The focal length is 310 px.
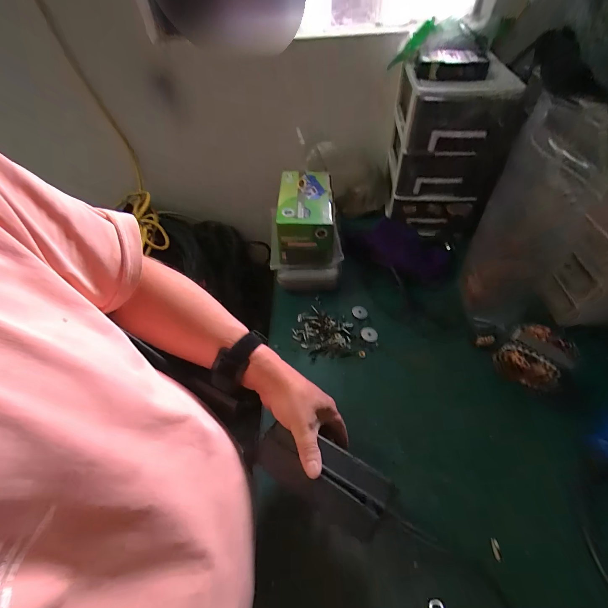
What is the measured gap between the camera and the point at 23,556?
0.148m

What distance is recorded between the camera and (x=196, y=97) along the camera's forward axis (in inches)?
29.28

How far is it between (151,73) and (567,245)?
922 millimetres

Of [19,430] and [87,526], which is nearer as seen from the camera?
[19,430]

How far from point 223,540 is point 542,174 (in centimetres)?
60.1

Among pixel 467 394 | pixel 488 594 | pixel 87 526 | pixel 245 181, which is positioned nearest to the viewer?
pixel 87 526

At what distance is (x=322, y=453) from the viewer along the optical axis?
0.335 m

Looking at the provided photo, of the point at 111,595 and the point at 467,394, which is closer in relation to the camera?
the point at 111,595

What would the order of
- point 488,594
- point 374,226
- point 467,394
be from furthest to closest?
point 374,226, point 467,394, point 488,594

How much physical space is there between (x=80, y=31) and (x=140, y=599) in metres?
1.077

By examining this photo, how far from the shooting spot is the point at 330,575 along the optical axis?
0.365 m

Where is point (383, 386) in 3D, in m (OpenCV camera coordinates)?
(0.131, 0.137, 0.514)

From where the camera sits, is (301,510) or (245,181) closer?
(301,510)

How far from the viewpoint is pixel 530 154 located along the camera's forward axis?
1.507 feet

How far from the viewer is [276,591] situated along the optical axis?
35.8 centimetres

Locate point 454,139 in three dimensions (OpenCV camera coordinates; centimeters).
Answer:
(25.9, -28.4, 53.6)

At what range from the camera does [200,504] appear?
0.788ft

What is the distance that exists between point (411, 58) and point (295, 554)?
839 millimetres

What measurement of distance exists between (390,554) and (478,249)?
0.475 meters

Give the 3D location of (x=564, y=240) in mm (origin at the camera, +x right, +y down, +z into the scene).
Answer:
(399, -97, 476)

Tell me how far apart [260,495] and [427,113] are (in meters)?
0.653

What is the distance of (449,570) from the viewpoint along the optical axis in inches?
13.85

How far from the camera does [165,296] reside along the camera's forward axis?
33.7 centimetres
